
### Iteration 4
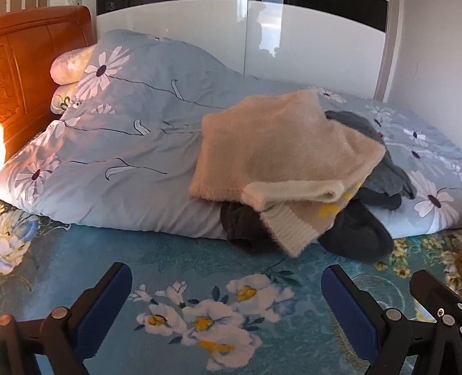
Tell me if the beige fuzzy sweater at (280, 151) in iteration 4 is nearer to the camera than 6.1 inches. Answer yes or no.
No.

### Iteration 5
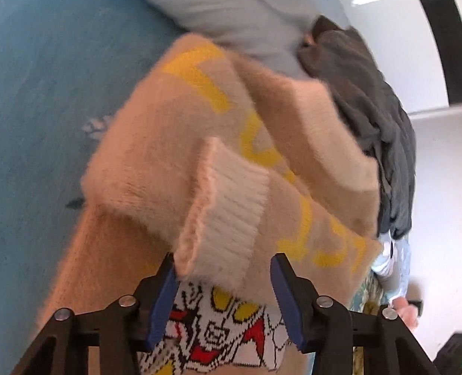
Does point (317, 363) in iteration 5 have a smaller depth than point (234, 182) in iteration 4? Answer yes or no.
Yes.

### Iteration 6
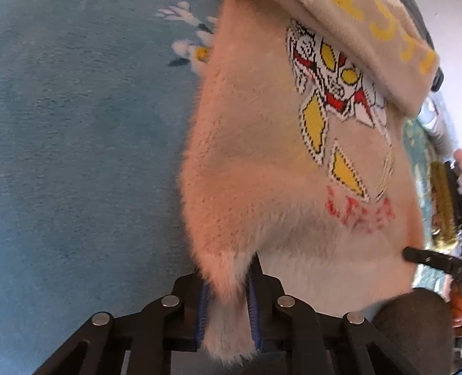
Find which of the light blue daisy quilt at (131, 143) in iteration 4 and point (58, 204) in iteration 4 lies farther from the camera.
The light blue daisy quilt at (131, 143) in iteration 4.
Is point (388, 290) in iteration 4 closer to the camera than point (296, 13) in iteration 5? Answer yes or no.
No.
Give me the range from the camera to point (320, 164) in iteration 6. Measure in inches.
About 7.3 inches.
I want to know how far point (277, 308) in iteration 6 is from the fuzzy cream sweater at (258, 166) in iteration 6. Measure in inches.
About 3.8 inches.
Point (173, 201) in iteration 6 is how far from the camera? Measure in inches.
About 4.8 inches.
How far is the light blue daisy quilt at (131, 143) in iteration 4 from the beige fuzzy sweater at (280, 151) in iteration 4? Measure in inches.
About 14.1 inches.
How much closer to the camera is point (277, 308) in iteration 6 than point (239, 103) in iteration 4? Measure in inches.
18.4 inches.
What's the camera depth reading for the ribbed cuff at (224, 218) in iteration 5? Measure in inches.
About 4.8 inches.
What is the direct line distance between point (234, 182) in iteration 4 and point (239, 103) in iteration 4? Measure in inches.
About 11.1 inches.
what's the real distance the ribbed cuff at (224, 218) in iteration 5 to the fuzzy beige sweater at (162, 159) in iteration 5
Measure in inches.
About 1.8 inches.
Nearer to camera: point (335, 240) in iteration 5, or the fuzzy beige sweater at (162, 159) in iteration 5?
The fuzzy beige sweater at (162, 159) in iteration 5.
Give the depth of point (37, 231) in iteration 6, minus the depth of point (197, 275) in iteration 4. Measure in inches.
-9.5 inches.
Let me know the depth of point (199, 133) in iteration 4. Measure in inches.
About 22.8 inches.
